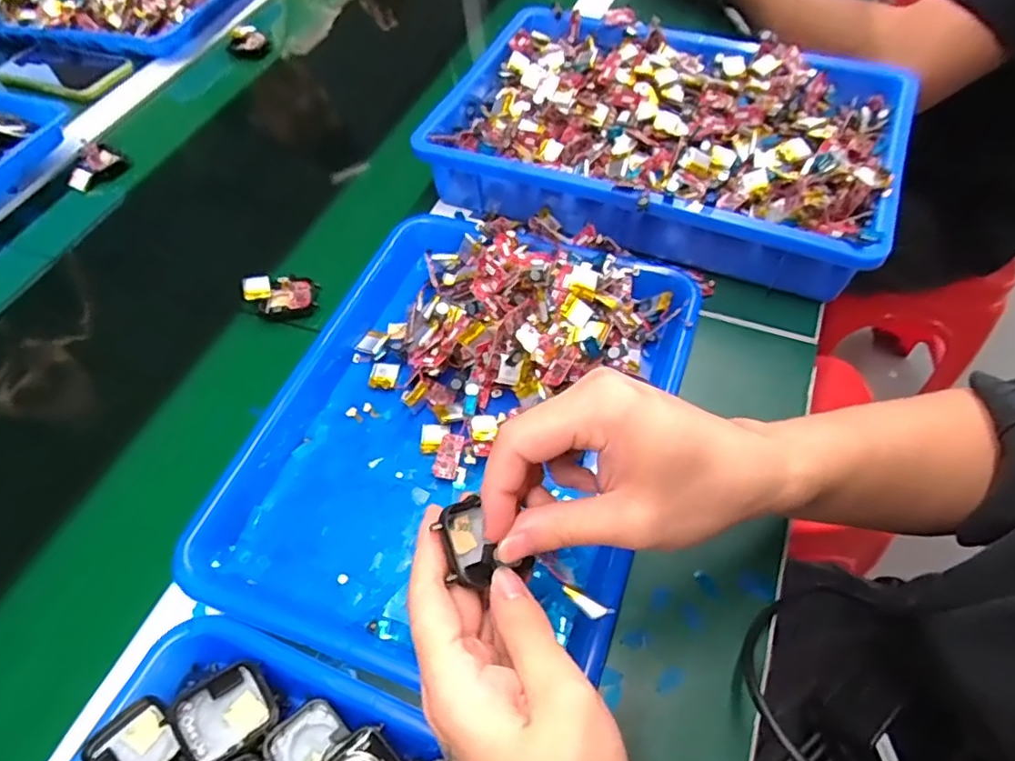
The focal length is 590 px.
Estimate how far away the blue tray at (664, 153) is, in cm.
52.4
